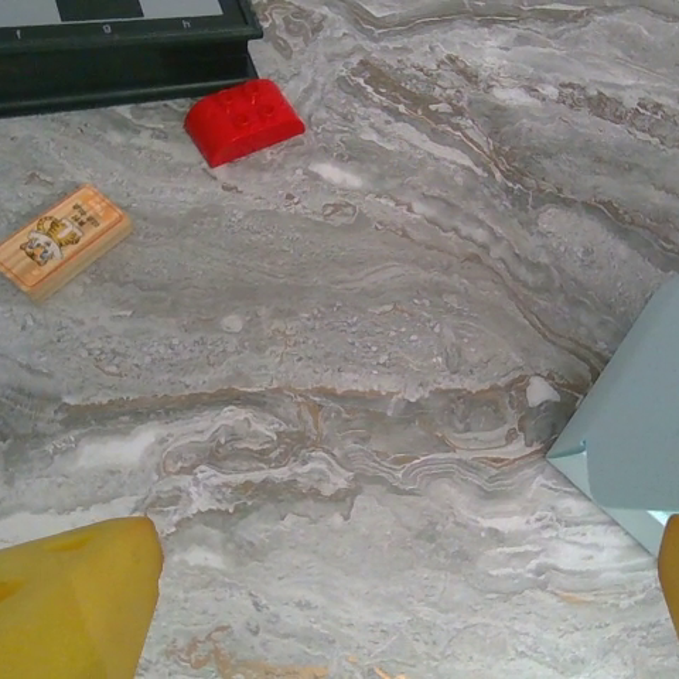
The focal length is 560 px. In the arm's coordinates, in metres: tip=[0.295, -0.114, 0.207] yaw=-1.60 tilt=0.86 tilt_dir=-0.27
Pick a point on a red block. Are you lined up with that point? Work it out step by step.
Red block: pixel (242, 120)
Spot straight below the gripper: (300, 559)
Error right in the image ≈ -0.053 m
Error up in the image ≈ 0.230 m
Image right, in the arm's axes = (cos(yaw), sin(yaw)) = (cos(-1.60), sin(-1.60)) = (-0.029, -1.000)
Image up, in the arm's axes = (-sin(yaw), cos(yaw)) = (1.000, -0.029)
Move = error right × image right + error up × image up = -0.053 × (-0.029, -1.000) + 0.230 × (1.000, -0.029) = (0.232, 0.046) m
New position = tip + move = (0.295, -0.114) + (0.232, 0.046) = (0.527, -0.068) m
Length of the move = √(0.232² + 0.046²) = 0.237 m
Lined up (within 0.02 m)? 0.237 ≥ 0.02, so no
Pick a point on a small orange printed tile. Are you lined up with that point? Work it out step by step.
Small orange printed tile: pixel (60, 241)
Spot straight below the gripper: (300, 559)
Error right in the image ≈ -0.129 m
Error up in the image ≈ 0.142 m
Image right, in the arm's axes = (cos(yaw), sin(yaw)) = (cos(-1.60), sin(-1.60)) = (-0.029, -1.000)
Image up, in the arm's axes = (-sin(yaw), cos(yaw)) = (1.000, -0.029)
Move = error right × image right + error up × image up = -0.129 × (-0.029, -1.000) + 0.142 × (1.000, -0.029) = (0.146, 0.125) m
New position = tip + move = (0.295, -0.114) + (0.146, 0.125) = (0.441, 0.011) m
Length of the move = √(0.146² + 0.125²) = 0.192 m
Lined up (within 0.02 m)? 0.192 ≥ 0.02, so no
